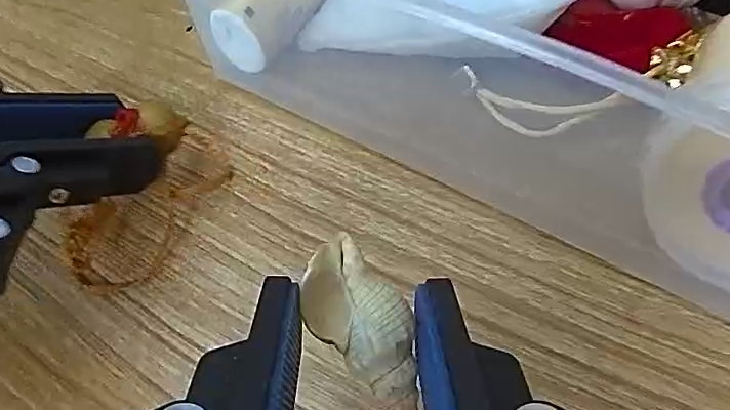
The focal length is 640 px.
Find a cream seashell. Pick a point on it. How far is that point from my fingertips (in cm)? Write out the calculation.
Where the fingertips would meet: pixel (356, 319), depth ≈ 12.9 cm
Cream seashell: pixel (347, 302), depth ≈ 11.9 cm
Forward = object depth - fingertip depth = 11.9 - 12.9 = -1.0 cm
Right of the fingertips ≈ -0.2 cm
Down from the fingertips ≈ -0.6 cm
Straight-line distance = √(forward² + right² + down²) = √((-1.0)² + (-0.2)² + (-0.6)²) = 1.2 cm
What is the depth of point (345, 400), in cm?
16.2
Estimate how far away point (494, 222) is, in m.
0.20
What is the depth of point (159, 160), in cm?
18.7
